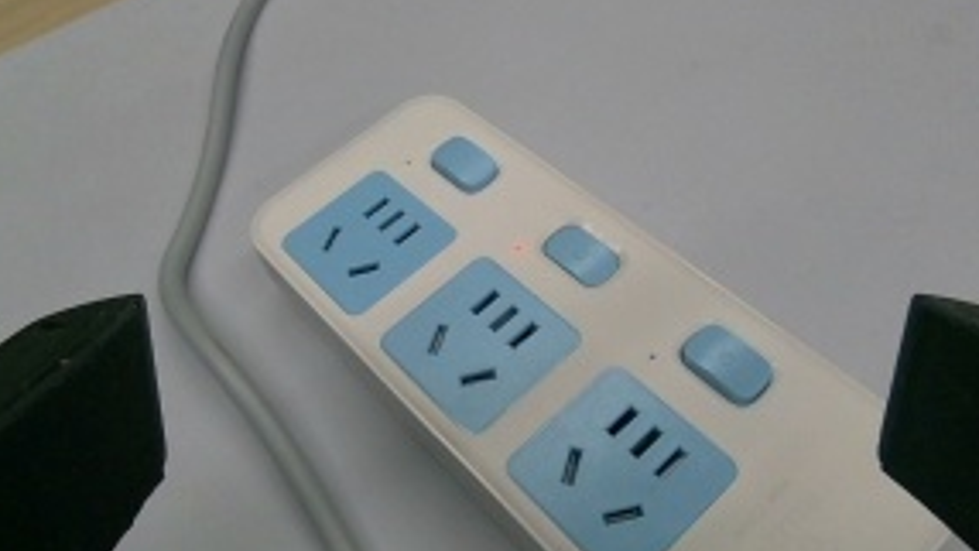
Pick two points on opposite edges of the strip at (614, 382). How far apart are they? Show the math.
Real span ≈ 6.9 cm
Opposite edges: (494, 495), (719, 285)
Apparent span = √((719 - 494)² + (495 - 285)²) = 308 px
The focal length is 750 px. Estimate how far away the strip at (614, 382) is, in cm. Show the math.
Depth = focal length × real span / apparent span = 750 × 6.9 / 308 = 16.8 cm
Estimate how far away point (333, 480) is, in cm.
18.6
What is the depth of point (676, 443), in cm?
15.0
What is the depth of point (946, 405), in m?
0.084
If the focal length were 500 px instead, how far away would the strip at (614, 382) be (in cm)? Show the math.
Depth = focal length × real span / apparent span = 500 × 6.9 / 308 = 11.2 cm
